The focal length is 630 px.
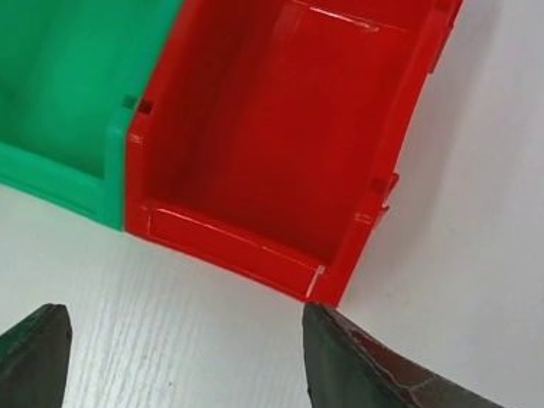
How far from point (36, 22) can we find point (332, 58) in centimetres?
18.2

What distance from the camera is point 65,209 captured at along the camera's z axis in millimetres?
368

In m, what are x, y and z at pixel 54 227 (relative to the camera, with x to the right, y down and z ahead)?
(-0.133, 0.014, 0.365)

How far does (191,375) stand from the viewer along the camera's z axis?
0.340m

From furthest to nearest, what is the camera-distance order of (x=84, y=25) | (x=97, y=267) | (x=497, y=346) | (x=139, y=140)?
(x=84, y=25) → (x=97, y=267) → (x=497, y=346) → (x=139, y=140)

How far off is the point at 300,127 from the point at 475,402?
0.942 ft

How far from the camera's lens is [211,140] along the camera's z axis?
0.368 metres

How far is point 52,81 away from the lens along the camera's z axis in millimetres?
386

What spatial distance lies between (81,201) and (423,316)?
0.193 m

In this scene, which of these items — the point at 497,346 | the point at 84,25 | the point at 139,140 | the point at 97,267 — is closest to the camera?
the point at 139,140

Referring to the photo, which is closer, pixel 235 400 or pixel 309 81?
pixel 235 400

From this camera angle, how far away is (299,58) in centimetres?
37.7

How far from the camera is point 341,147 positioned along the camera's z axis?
363 mm

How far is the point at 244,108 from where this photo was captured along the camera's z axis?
1.219 ft

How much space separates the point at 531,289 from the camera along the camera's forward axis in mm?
340

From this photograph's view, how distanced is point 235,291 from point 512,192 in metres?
0.158

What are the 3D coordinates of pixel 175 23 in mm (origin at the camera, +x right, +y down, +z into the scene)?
(-48, -87, 304)

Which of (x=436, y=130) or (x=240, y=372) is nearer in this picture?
(x=240, y=372)

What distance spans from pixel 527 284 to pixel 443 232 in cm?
4.9

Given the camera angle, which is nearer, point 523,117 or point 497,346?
point 497,346

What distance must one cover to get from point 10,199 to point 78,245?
55 mm

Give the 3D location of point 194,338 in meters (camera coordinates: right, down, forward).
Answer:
(-0.044, 0.076, 0.345)

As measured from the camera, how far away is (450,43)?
37.4 centimetres
